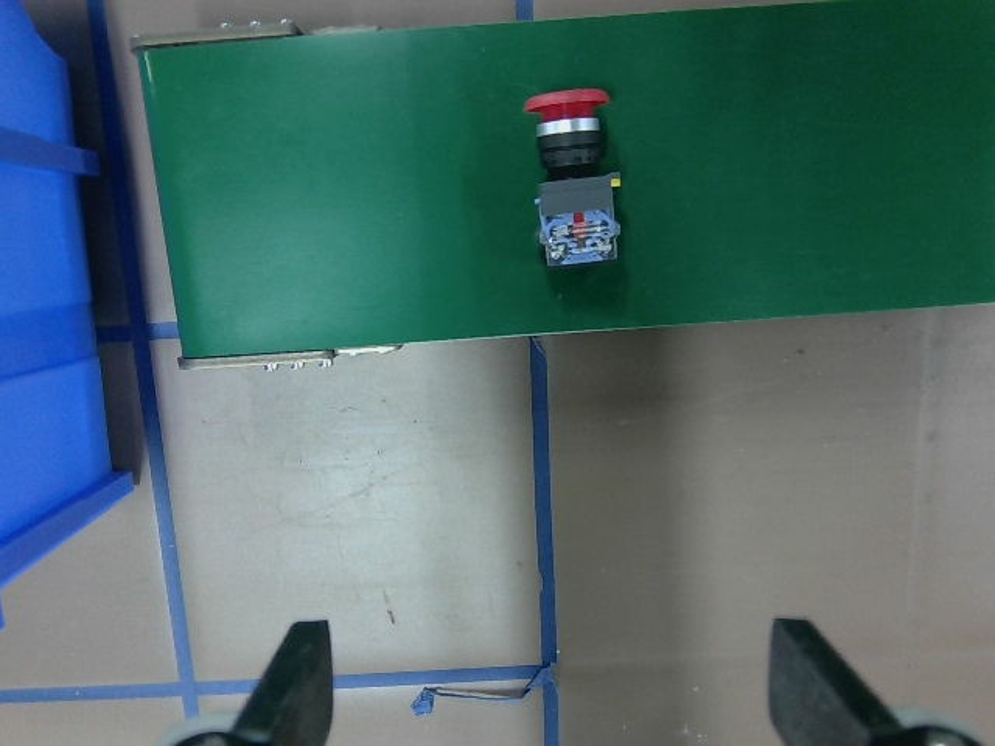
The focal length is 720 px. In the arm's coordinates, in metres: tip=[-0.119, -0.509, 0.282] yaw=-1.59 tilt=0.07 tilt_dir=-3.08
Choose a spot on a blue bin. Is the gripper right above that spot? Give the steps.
Blue bin: pixel (59, 482)
Where the gripper would land: (519, 390)
Offset right in the image ~ -0.246 m
Offset up in the image ~ -0.036 m
Image right, in the arm's axes = (cos(yaw), sin(yaw)) = (cos(-1.59), sin(-1.59)) = (-0.019, -1.000)
Image up, in the arm's axes = (-sin(yaw), cos(yaw)) = (1.000, -0.019)
Move = offset right * image right + offset up * image up = -0.246 * (-0.019, -1.000) + (-0.036) * (1.000, -0.019) = (-0.031, 0.247) m
Target = tip + move = (-0.119, -0.509) + (-0.031, 0.247) = (-0.150, -0.262) m
Length of the move = sqrt((-0.031)**2 + 0.247**2) = 0.249 m
Lined up (within 0.02 m)? 0.249 >= 0.02, so no
